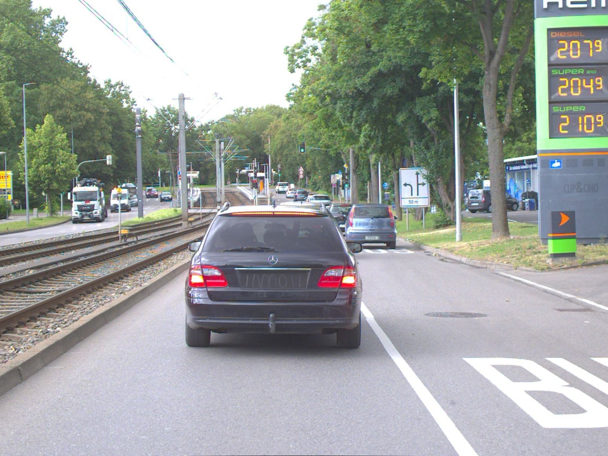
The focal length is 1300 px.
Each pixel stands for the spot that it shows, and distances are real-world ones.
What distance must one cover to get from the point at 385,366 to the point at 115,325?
4541 mm

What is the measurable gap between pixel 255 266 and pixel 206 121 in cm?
6091

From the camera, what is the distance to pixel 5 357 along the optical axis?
461 inches

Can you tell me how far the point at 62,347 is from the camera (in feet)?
40.0

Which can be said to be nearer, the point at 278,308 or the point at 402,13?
the point at 278,308

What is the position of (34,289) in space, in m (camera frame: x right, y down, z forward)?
(-4.48, 1.01, 21.61)

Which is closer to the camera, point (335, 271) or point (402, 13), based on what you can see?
point (335, 271)

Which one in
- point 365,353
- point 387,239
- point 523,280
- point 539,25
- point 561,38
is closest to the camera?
point 365,353

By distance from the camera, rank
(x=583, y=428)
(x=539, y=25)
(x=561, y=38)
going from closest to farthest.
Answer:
(x=583, y=428) < (x=561, y=38) < (x=539, y=25)

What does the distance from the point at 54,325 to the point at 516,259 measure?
1626 cm

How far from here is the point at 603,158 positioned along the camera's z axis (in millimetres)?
30860

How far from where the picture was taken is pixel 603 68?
102ft

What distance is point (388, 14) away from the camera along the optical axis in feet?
116

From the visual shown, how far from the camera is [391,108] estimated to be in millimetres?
52757

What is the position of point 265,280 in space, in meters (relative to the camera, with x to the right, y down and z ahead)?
(-0.36, 0.49, 12.24)

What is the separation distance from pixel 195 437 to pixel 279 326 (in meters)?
3.75

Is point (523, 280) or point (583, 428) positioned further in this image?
point (523, 280)

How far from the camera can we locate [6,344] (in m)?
13.1

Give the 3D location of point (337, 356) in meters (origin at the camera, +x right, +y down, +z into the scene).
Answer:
(0.33, 1.25, 12.76)

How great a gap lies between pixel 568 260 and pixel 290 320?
17.0 meters

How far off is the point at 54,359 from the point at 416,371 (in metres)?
3.26

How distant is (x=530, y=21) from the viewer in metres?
36.9

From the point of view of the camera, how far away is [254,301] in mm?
12071
